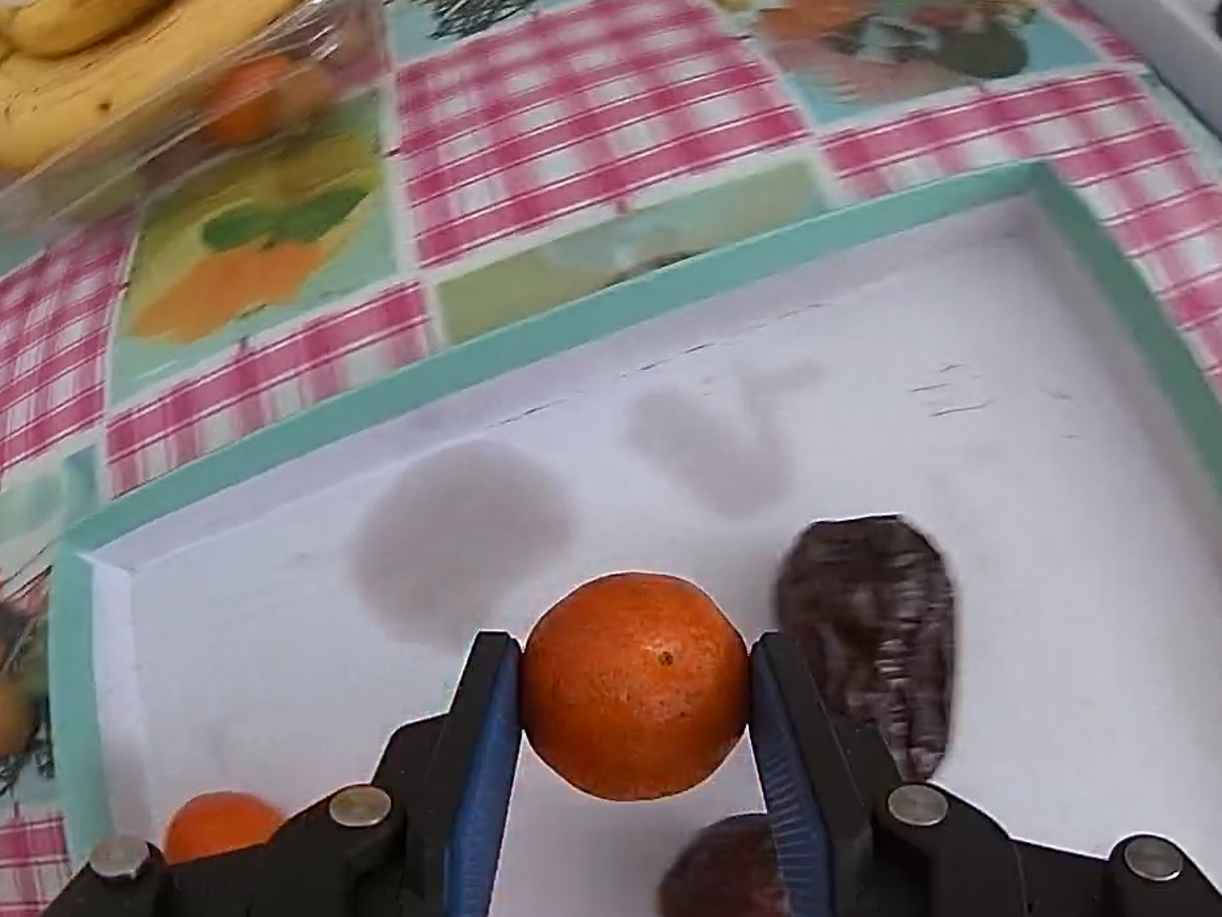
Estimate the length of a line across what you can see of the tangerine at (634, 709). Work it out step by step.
True size ≈ 3.5 cm
Edges: (634, 572), (634, 799)
Size in the image = 799 − 572 = 227 px
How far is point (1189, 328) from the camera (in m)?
0.187
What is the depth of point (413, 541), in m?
0.199
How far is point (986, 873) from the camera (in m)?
0.066
